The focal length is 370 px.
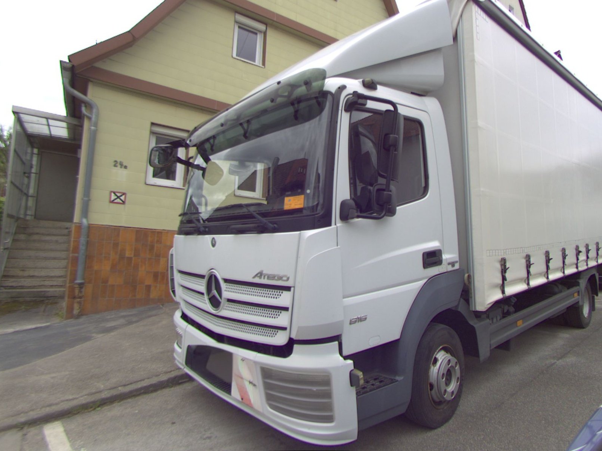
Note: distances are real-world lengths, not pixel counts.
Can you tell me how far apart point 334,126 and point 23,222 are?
10.9 metres

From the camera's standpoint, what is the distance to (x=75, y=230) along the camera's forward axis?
21.6ft

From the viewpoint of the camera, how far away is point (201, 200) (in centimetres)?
383

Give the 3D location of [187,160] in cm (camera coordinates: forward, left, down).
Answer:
(376, 113, -63)

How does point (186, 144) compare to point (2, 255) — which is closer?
point (186, 144)

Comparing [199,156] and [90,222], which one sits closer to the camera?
[199,156]

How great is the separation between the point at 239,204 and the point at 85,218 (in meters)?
4.67

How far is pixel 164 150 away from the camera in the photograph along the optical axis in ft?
11.1

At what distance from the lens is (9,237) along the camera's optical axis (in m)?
9.17

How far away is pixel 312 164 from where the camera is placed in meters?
4.23

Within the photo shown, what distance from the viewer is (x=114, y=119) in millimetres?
6956

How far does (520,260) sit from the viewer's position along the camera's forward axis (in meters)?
3.46

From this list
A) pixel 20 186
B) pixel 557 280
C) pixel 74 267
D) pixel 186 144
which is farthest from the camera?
pixel 20 186

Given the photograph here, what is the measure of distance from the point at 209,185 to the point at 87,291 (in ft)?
13.9

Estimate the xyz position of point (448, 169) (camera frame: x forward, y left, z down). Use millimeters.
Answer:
(3232, -1296, -475)

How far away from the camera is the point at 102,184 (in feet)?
22.5

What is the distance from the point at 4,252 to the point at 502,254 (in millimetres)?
10120

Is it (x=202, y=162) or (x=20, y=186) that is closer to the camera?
(x=202, y=162)

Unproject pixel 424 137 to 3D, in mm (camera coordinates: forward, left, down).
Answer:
(2866, -965, -660)

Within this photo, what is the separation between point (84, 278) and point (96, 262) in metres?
0.32

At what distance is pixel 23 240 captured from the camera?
9.55 m

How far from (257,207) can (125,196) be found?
211 inches

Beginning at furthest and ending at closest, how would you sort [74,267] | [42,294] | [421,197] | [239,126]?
[42,294] > [74,267] > [239,126] > [421,197]
